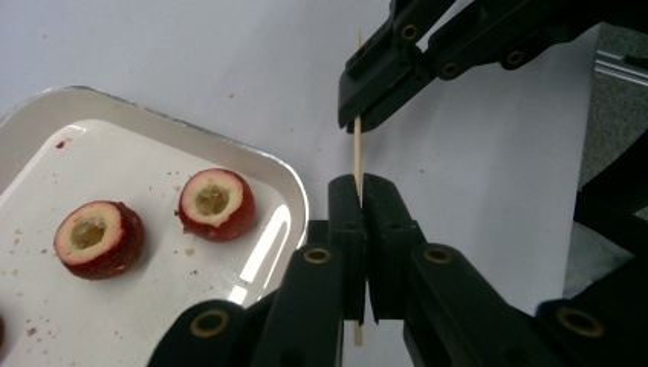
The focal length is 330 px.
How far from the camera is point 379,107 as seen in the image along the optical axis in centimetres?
13.4

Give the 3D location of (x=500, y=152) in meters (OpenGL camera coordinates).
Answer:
(0.091, 0.016, -0.169)

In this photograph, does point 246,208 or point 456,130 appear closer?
point 246,208

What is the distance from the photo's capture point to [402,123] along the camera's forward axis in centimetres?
17.5

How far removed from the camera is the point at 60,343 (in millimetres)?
131

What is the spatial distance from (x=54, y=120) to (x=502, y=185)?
225mm

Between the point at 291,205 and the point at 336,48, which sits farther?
the point at 336,48

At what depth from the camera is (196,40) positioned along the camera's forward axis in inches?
7.68

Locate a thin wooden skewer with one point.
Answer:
[356,150]

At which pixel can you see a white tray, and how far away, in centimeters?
(295,196), 14.7 centimeters

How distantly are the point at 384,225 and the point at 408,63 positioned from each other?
0.238 ft

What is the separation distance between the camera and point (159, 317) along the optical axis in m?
0.14

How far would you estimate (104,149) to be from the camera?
0.16 meters

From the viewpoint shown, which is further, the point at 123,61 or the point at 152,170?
the point at 123,61

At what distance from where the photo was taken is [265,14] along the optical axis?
20.3 centimetres

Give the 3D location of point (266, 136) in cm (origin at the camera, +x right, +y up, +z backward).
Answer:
(-2.9, 2.4, -17.1)

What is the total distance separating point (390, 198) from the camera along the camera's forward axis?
0.284 ft

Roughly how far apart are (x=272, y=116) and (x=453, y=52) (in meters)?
0.09

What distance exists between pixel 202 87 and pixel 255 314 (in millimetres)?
154
